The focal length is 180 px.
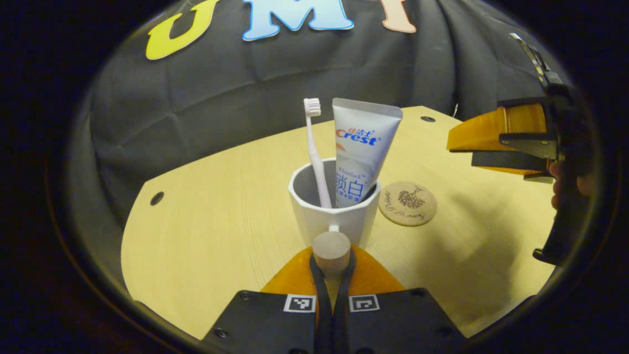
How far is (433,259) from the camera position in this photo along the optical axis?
171mm

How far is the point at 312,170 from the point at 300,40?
0.62m

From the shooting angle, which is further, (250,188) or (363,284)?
(250,188)

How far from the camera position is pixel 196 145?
55.8 cm

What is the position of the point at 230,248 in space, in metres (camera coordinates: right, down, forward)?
(-0.134, 0.125, 0.232)

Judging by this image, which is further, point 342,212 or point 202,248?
point 202,248

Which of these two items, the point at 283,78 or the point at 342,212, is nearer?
the point at 342,212

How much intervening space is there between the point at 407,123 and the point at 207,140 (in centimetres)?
71.8

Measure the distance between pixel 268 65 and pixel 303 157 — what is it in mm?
413

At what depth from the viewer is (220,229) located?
0.26 metres

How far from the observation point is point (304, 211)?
5.42 inches

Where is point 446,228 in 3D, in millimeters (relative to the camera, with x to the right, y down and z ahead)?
(199, 91, 203)

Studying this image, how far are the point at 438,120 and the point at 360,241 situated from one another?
0.65 meters

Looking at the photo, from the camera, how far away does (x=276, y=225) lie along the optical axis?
26.5cm

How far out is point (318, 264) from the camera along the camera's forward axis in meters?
0.10

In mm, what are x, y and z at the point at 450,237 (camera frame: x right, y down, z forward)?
(198, 104, 189)

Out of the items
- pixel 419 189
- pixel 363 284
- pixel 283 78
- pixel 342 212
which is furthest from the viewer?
pixel 283 78

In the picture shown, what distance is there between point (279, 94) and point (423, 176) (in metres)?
0.54

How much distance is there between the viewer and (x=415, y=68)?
0.59 m

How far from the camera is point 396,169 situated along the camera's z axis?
33.1 cm

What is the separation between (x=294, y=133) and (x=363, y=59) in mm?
451

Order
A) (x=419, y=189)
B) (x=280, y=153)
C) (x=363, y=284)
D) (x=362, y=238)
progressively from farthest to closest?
(x=280, y=153), (x=419, y=189), (x=362, y=238), (x=363, y=284)

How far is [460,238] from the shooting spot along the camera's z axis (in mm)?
181
